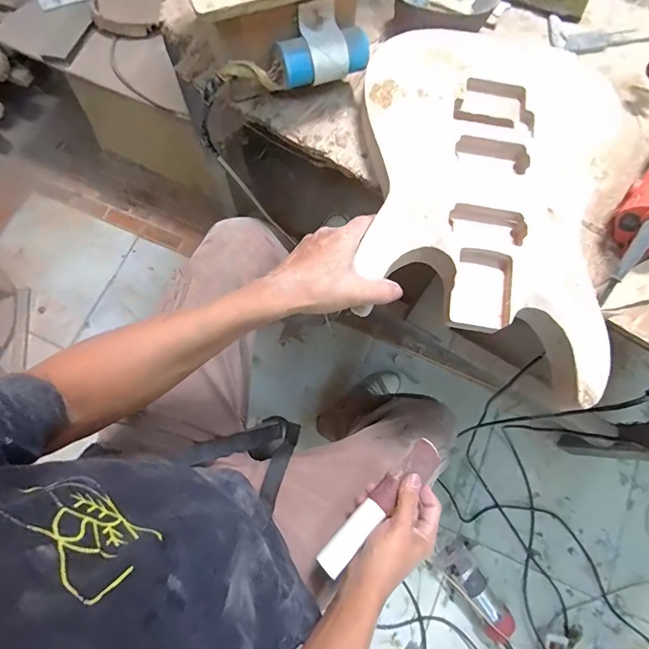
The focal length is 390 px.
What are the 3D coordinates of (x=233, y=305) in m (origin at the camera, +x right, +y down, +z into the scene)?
(-0.084, -0.018, 0.362)

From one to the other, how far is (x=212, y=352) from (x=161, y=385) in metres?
0.06

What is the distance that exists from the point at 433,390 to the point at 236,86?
33.65 inches

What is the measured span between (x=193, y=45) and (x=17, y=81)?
3.449ft

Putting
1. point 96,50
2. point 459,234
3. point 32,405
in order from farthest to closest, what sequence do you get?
point 96,50
point 459,234
point 32,405

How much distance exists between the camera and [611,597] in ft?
3.21

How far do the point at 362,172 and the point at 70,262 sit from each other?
1.06 m

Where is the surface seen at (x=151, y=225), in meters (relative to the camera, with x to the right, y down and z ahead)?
(-0.536, -0.307, 1.219)

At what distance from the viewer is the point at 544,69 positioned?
0.48m

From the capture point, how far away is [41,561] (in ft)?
0.65

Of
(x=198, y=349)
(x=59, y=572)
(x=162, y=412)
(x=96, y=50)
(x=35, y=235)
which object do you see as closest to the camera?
(x=59, y=572)

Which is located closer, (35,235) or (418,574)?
(418,574)

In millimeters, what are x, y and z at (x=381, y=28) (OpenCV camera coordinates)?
(79, -408, 541)

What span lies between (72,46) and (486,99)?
3.364ft

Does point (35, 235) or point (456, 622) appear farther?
point (35, 235)

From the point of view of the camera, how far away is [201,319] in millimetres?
356

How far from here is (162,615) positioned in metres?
0.23

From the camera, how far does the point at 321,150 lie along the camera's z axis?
0.49 metres

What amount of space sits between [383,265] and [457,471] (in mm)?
857

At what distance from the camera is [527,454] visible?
1082 mm

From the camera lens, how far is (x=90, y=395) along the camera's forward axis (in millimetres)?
345

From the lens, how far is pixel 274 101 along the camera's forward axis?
506 mm

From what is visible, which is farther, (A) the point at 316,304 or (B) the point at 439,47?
(B) the point at 439,47
